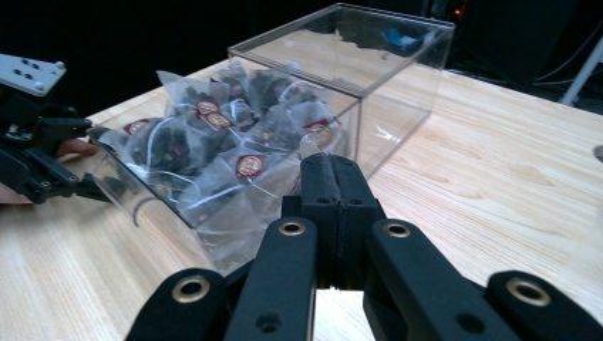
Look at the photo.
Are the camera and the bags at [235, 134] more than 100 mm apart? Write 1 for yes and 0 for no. 1
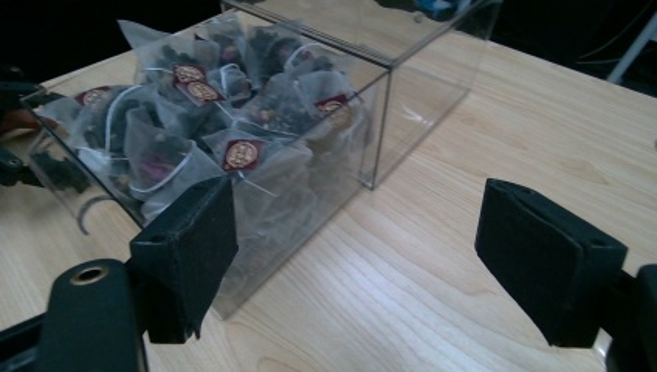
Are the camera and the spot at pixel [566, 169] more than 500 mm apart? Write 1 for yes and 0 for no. 0
